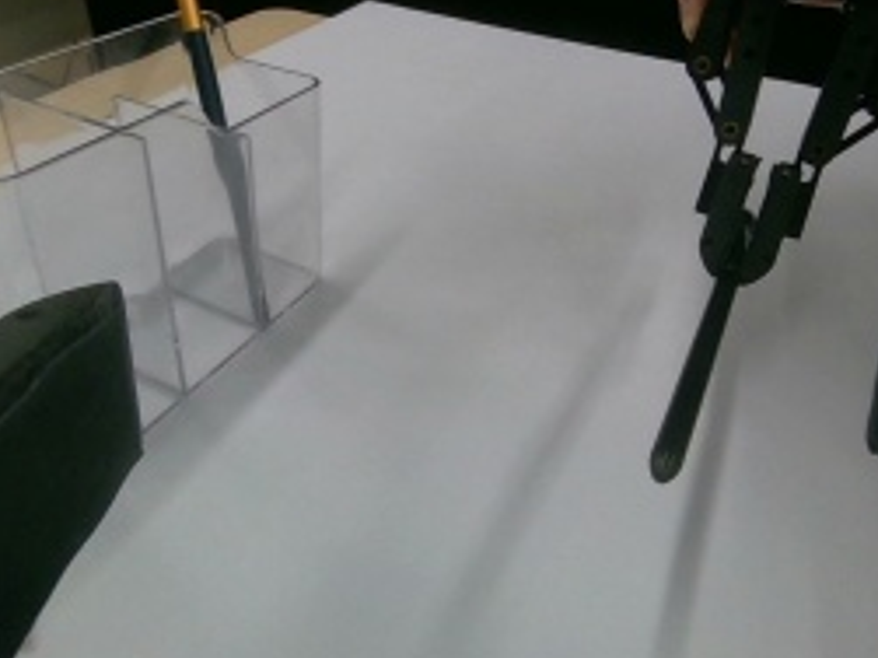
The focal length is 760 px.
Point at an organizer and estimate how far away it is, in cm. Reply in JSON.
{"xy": [54, 176], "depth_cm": 17.6}
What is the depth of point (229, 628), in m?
0.187
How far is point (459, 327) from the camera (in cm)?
29.3
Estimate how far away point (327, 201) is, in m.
0.367
